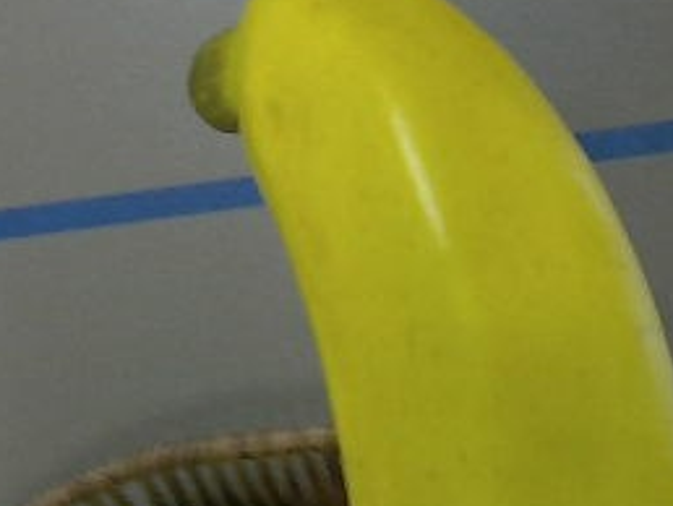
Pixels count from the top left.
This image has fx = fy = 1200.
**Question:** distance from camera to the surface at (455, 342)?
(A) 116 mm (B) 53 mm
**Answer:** A

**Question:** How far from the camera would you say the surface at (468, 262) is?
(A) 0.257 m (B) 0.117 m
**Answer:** B

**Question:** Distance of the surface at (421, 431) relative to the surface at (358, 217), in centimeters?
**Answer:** 2.3 cm.

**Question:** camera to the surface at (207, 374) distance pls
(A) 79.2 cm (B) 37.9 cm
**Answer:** B

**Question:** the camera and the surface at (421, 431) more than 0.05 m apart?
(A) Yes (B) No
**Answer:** A

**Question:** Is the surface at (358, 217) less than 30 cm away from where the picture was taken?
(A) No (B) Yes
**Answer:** B

